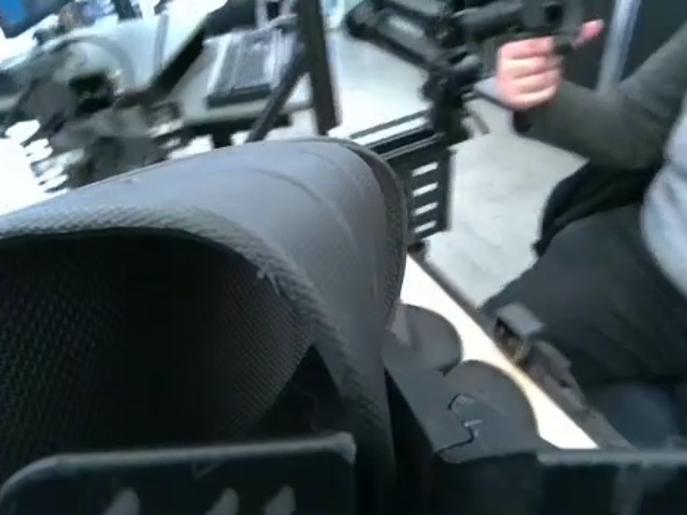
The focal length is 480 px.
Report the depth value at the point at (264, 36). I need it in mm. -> 1292 mm.
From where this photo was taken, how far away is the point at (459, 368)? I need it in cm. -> 49.6 cm.
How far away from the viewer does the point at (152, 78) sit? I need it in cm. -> 100.5 cm.
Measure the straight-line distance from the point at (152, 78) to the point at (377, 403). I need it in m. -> 1.100 m.
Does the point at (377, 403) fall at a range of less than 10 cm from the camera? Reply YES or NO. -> YES.
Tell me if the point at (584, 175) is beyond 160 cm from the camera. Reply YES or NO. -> NO.
